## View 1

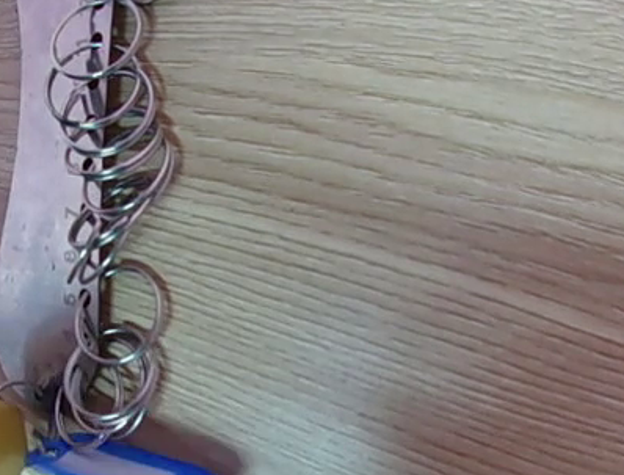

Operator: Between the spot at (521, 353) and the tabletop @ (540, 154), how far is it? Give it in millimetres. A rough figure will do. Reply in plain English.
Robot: Between the tabletop @ (540, 154) and the spot at (521, 353), the distance is 34 millimeters.
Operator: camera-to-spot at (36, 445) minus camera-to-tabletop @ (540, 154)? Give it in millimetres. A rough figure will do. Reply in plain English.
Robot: The additional distance from the camera to the spot at (36, 445), beyond the tabletop @ (540, 154), is 41 millimeters.
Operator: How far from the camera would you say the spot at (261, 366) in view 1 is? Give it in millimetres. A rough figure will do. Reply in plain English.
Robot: The spot at (261, 366) in view 1 is at a depth of 130 millimeters.
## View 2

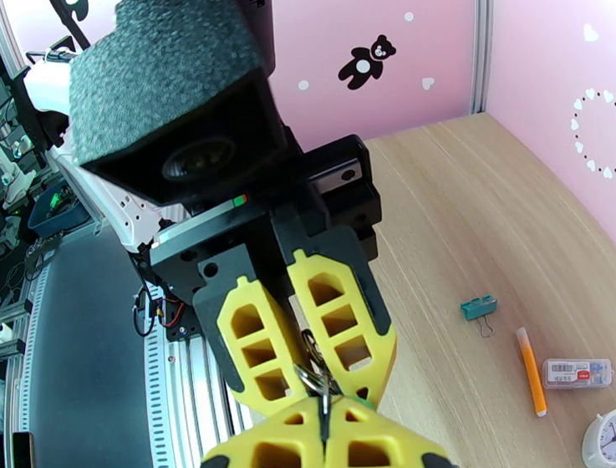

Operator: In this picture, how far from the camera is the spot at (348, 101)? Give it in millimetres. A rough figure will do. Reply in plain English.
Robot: The depth of the spot at (348, 101) is 778 millimeters.
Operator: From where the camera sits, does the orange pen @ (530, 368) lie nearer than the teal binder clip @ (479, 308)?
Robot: yep
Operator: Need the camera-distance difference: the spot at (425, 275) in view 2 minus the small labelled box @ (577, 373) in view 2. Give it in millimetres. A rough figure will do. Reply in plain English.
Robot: Depth-wise, the spot at (425, 275) in view 2 exceeds the small labelled box @ (577, 373) in view 2 by 181 millimeters.
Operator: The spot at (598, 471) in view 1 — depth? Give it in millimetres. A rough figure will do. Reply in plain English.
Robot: The image puts the spot at (598, 471) in view 1 at a depth of 101 millimeters.
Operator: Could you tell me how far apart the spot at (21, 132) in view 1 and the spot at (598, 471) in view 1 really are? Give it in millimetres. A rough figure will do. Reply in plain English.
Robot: Measured point to point, the spot at (21, 132) in view 1 and the spot at (598, 471) in view 1 are 154 millimeters apart.
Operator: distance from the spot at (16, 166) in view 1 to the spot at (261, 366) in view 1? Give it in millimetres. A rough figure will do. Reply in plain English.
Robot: In the real scene, the spot at (16, 166) in view 1 and the spot at (261, 366) in view 1 are separated by 85 millimeters, point to point.
